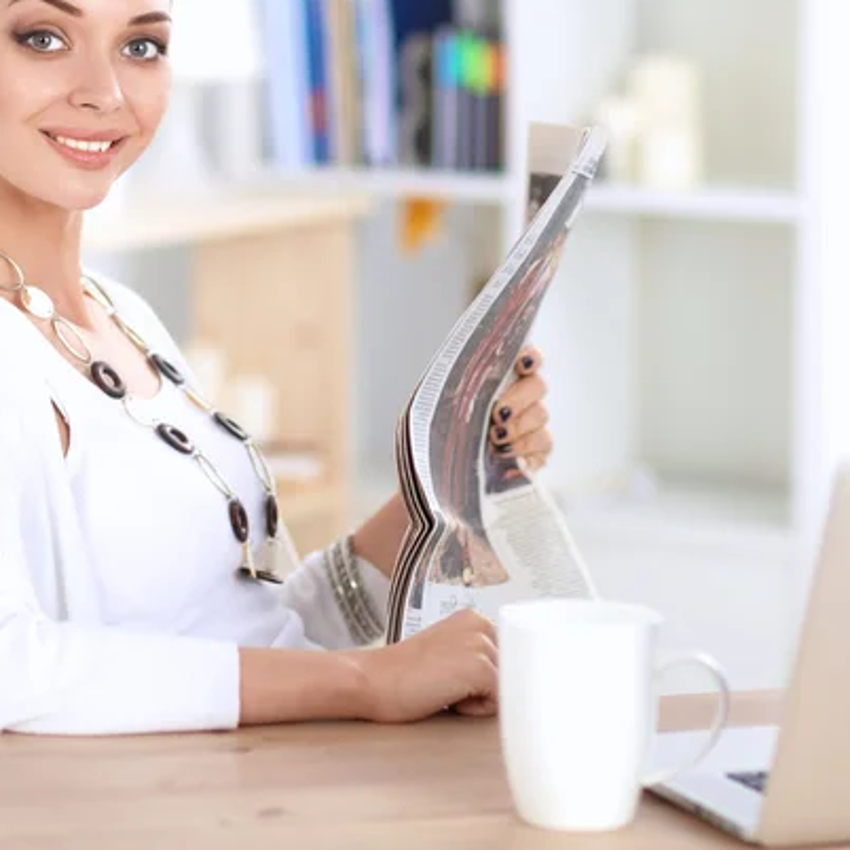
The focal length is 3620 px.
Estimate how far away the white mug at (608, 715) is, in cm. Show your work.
Edge pixels: (599, 599), (599, 832)
Real size ≈ 11.5 cm
Size in pixels = 832 − 599 = 233 px
Depth = focal length × real size / size in pixels = 3620 × 11.5 / 233 = 178.7 cm
